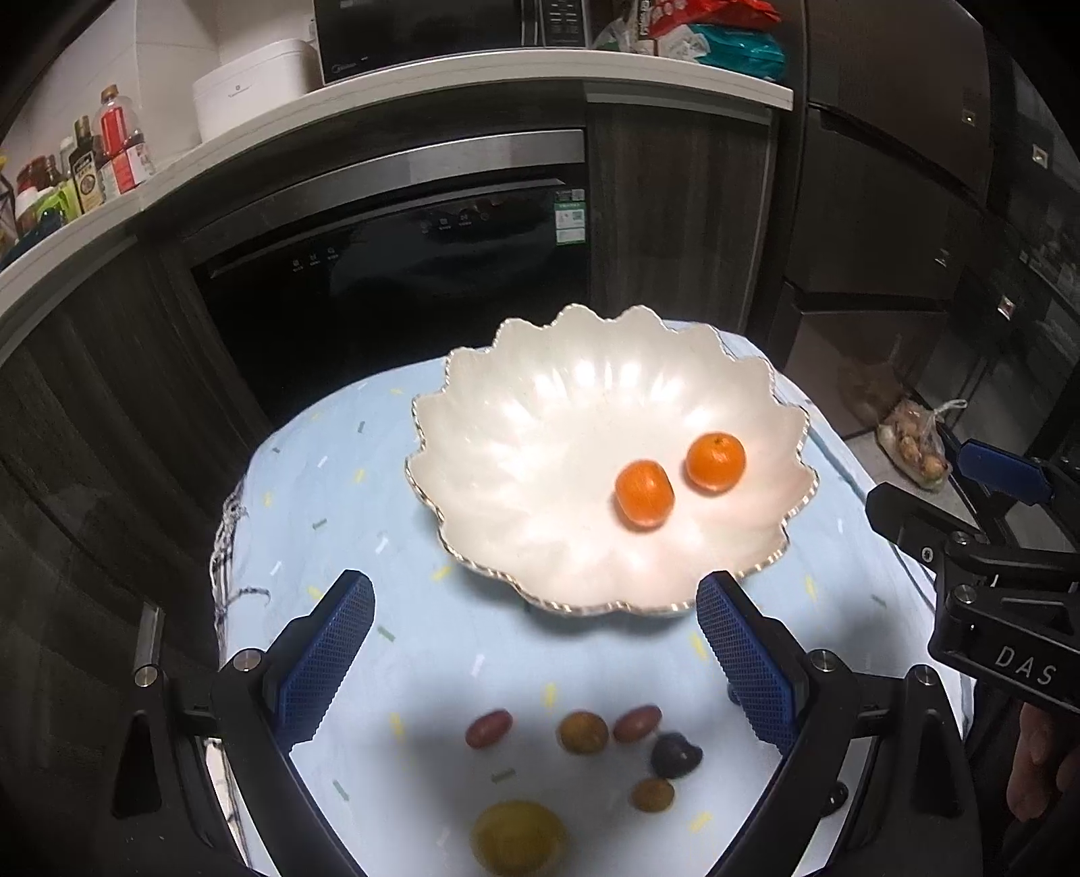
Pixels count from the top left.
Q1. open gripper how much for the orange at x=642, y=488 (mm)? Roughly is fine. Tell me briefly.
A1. That'd be about 38 millimeters.

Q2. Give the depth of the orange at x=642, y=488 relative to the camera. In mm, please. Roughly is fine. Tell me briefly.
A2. I'd estimate 258 millimeters.

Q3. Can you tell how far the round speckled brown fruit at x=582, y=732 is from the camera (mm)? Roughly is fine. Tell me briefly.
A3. Estimated at 183 millimeters.

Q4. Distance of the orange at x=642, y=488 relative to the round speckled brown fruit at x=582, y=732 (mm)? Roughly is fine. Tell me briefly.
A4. Straight line: 152 millimeters.

